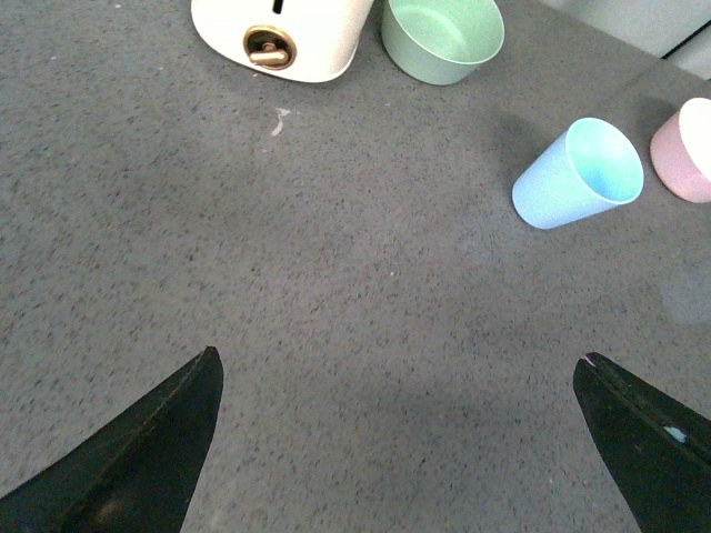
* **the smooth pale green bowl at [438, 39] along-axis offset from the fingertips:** 422 mm
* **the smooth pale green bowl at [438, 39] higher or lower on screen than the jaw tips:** higher
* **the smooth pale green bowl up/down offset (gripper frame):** up: 51 mm
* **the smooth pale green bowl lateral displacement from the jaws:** right: 75 mm
